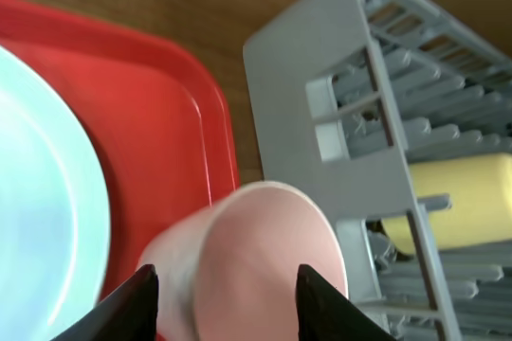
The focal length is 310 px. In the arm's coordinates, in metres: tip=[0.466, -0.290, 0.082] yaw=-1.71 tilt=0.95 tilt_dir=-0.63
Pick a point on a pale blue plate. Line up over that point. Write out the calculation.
Pale blue plate: pixel (3, 189)
Going straight down, the gripper lands at: (138, 278)
Offset right in the picture ≈ -0.067 m
Offset up in the picture ≈ 0.037 m
Picture right, in the arm's axes = (cos(yaw), sin(yaw)) = (cos(-1.71), sin(-1.71)) = (-0.139, -0.990)
Picture up, in the arm's axes = (-sin(yaw), cos(yaw)) = (0.990, -0.139)
Move = offset right × picture right + offset up × picture up = -0.067 × (-0.139, -0.990) + 0.037 × (0.990, -0.139) = (0.046, 0.061) m
Target = tip + move = (0.466, -0.290) + (0.046, 0.061) = (0.512, -0.229) m
Distance to move = √(0.046² + 0.061²) = 0.076 m
Lined up to begin with (within 0.02 m)? 0.076 ≥ 0.02, so no
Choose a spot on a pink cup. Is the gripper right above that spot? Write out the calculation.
Pink cup: pixel (257, 251)
Going straight down, the gripper lands at: (138, 278)
Offset right in the picture ≈ 0.039 m
Offset up in the picture ≈ 0.013 m
Picture right, in the arm's axes = (cos(yaw), sin(yaw)) = (cos(-1.71), sin(-1.71)) = (-0.139, -0.990)
Picture up, in the arm's axes = (-sin(yaw), cos(yaw)) = (0.990, -0.139)
Move = offset right × picture right + offset up × picture up = 0.039 × (-0.139, -0.990) + 0.013 × (0.990, -0.139) = (0.007, -0.040) m
Target = tip + move = (0.466, -0.290) + (0.007, -0.040) = (0.473, -0.330) m
Distance to move = √(0.007² + (-0.040)²) = 0.041 m
Lined up (within 0.02 m)? 0.041 ≥ 0.02, so no
